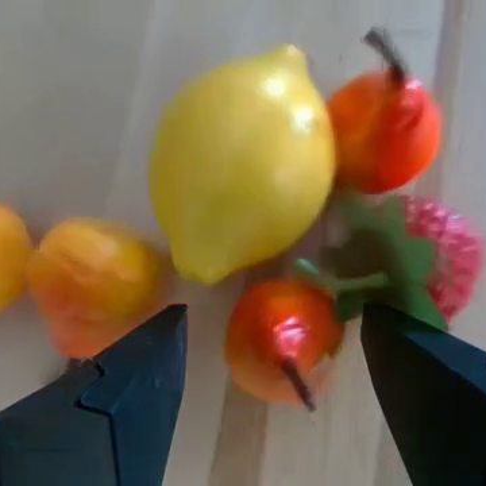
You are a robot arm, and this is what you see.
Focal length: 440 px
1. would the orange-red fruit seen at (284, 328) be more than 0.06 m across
no
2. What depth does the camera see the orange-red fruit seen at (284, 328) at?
~0.10 m
